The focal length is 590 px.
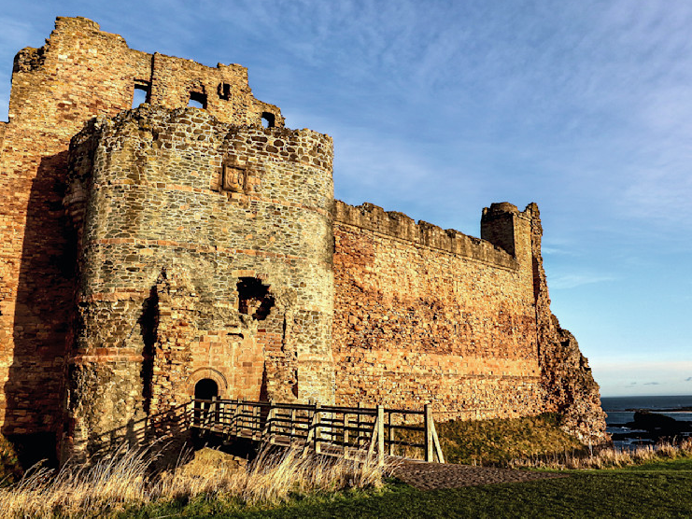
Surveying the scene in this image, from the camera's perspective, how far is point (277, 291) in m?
16.1

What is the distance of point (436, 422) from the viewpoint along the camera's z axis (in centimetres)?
2288

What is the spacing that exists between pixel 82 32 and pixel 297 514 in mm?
17772

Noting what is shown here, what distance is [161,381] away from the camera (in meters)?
14.1

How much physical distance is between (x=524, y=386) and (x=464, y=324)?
18.6ft

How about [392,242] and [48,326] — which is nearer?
[48,326]

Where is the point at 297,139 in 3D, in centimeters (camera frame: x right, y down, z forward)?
(-142, -352, 1741)

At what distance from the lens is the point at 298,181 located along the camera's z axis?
17120 millimetres

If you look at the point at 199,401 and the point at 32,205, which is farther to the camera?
the point at 32,205

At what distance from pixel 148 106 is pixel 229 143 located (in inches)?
90.7

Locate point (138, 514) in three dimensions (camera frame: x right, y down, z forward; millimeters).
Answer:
(-2785, 3434, 8014)

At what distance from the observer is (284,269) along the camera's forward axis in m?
16.4

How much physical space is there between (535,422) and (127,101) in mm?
21897

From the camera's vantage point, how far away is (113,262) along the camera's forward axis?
1487 cm

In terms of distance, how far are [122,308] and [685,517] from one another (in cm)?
1231

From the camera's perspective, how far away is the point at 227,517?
7.74 meters

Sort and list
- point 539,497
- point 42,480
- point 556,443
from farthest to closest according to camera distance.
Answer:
point 556,443 > point 42,480 > point 539,497

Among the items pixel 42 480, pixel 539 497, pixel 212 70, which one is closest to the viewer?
pixel 539 497

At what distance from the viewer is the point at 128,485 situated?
9561 millimetres

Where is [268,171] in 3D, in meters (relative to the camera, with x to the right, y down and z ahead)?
(-2.18, -2.48, 16.73)

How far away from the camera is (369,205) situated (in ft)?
72.1

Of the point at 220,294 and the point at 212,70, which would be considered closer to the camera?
the point at 220,294

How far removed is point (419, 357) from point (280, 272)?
8.39m
